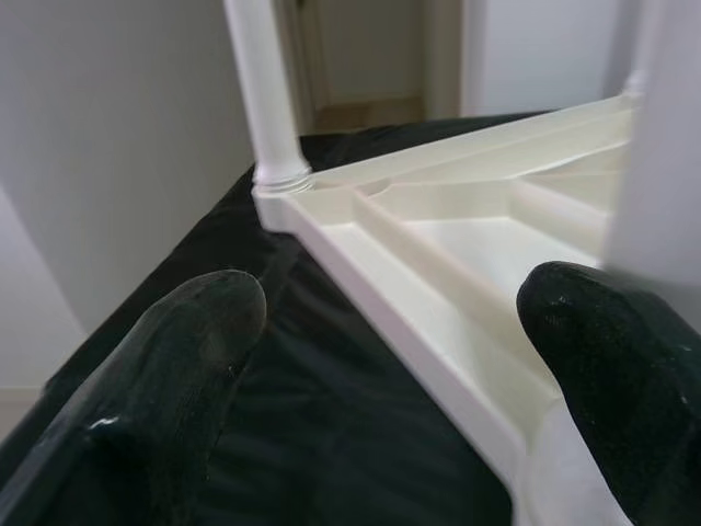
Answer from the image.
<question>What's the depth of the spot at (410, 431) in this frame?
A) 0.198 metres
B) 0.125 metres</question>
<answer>A</answer>
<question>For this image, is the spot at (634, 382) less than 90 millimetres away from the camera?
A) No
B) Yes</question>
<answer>B</answer>
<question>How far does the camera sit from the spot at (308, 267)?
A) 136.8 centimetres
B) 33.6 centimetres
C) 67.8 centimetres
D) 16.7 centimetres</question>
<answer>B</answer>
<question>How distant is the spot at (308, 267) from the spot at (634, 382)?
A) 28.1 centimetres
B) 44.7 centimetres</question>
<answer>A</answer>
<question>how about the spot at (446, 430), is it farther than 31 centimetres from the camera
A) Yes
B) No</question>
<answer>B</answer>
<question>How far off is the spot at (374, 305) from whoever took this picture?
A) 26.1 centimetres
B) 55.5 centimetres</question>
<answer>A</answer>
